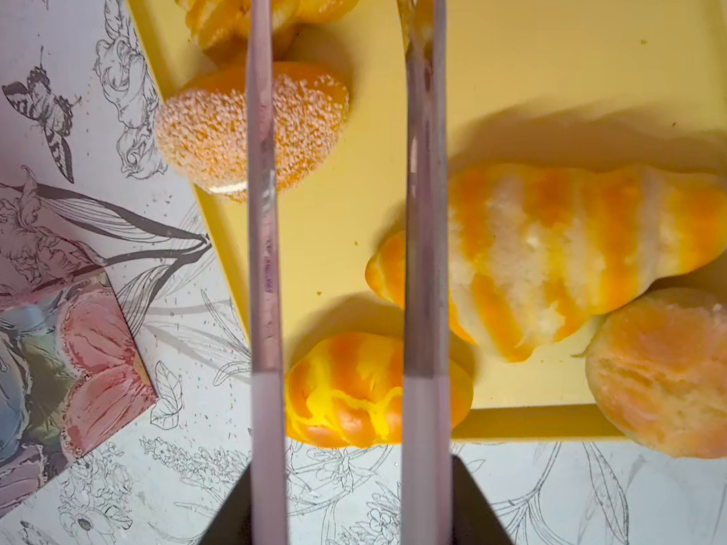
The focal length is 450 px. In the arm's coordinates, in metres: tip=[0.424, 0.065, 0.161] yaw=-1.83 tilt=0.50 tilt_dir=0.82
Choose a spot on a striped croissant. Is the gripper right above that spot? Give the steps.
Striped croissant: at (560, 239)
Going straight down, the gripper lands at: (465, 306)
Error right in the picture ≈ 0.033 m
Error up in the picture ≈ 0.028 m
Picture right, in the arm's axes = (cos(yaw), sin(yaw)) = (cos(-1.83), sin(-1.83)) = (-0.256, -0.967)
Picture up, in the arm's axes = (-sin(yaw), cos(yaw)) = (0.967, -0.256)
Move = error right * picture right + error up * picture up = 0.033 * (-0.256, -0.967) + 0.028 * (0.967, -0.256) = (0.019, -0.039) m
New position = tip + move = (0.424, 0.065) + (0.019, -0.039) = (0.443, 0.026) m
Length of the move = sqrt(0.019^2 + (-0.039)^2) = 0.043 m
Lined up (within 0.02 m)? 0.043 >= 0.02, so no
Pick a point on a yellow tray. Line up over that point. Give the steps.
Yellow tray: at (595, 62)
Going straight down, the gripper lands at: (465, 306)
Error right in the picture ≈ 0.039 m
Error up in the picture ≈ 0.090 m
Picture right, in the arm's axes = (cos(yaw), sin(yaw)) = (cos(-1.83), sin(-1.83)) = (-0.256, -0.967)
Picture up, in the arm's axes = (-sin(yaw), cos(yaw)) = (0.967, -0.256)
Move = error right * picture right + error up * picture up = 0.039 * (-0.256, -0.967) + 0.090 * (0.967, -0.256) = (0.077, -0.061) m
New position = tip + move = (0.424, 0.065) + (0.077, -0.061) = (0.501, 0.004) m
Length of the move = sqrt(0.077^2 + (-0.061)^2) = 0.098 m
Lined up already (within 0.02 m)? 0.098 >= 0.02, so no
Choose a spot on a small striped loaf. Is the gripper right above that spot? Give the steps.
Small striped loaf: at (343, 386)
Going straight down, the gripper lands at: (465, 306)
Error right in the picture ≈ -0.063 m
Error up in the picture ≈ -0.059 m
Picture right, in the arm's axes = (cos(yaw), sin(yaw)) = (cos(-1.83), sin(-1.83)) = (-0.256, -0.967)
Picture up, in the arm's axes = (-sin(yaw), cos(yaw)) = (0.967, -0.256)
Move = error right * picture right + error up * picture up = -0.063 * (-0.256, -0.967) + (-0.059) * (0.967, -0.256) = (-0.041, 0.076) m
New position = tip + move = (0.424, 0.065) + (-0.041, 0.076) = (0.383, 0.141) m
Length of the move = sqrt((-0.041)^2 + 0.076^2) = 0.086 m
Lined up (within 0.02 m)? 0.086 >= 0.02, so no
